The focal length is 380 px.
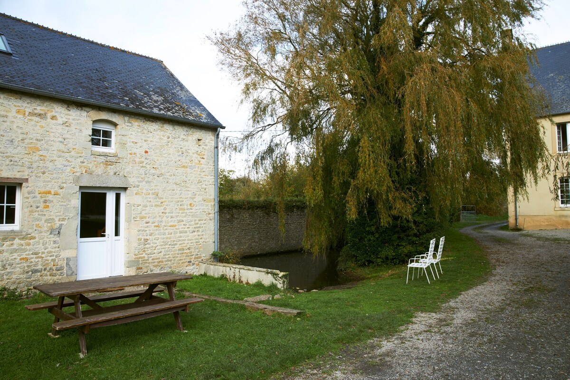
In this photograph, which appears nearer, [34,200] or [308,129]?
[34,200]

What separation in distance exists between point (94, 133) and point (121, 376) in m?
5.99

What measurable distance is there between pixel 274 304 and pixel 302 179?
5.23 m

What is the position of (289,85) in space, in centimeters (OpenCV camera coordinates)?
(11, -237, 873)

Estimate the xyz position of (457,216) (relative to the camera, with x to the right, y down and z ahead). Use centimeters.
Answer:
(1147, 176, 2561)

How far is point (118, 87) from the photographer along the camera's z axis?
8.94 metres

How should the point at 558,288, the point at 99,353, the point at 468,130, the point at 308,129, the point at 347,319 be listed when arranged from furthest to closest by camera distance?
the point at 308,129 > the point at 468,130 > the point at 558,288 > the point at 347,319 > the point at 99,353

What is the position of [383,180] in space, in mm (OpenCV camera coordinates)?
(2079, -195, 8109)

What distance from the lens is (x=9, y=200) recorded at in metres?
6.86

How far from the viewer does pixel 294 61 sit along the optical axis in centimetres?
862

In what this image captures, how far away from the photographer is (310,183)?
28.6 ft

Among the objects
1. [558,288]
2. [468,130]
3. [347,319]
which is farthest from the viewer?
[468,130]

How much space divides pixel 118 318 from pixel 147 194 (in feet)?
15.9

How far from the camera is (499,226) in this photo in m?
20.1

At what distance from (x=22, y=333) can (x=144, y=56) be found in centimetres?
879

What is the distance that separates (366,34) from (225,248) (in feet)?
32.2

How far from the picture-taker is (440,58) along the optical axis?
8797 millimetres

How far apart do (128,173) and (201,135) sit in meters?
2.16

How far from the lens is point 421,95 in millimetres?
7691

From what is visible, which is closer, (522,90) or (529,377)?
(529,377)

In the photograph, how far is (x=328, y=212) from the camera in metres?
9.89

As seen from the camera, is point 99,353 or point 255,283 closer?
point 99,353

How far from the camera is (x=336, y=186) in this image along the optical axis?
9.09 m
